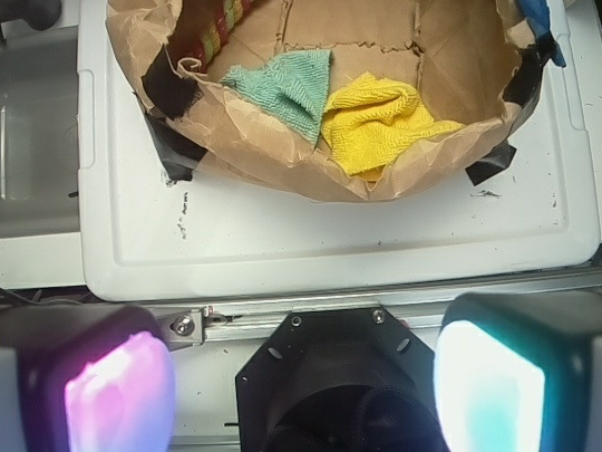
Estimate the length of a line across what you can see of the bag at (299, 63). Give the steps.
Real span: about 21.0 cm
Edge pixels: (119, 63), (544, 63)
Apparent span = 544 - 119 = 425 px
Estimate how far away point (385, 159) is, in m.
0.244
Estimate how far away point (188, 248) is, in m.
0.285
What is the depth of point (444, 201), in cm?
28.1
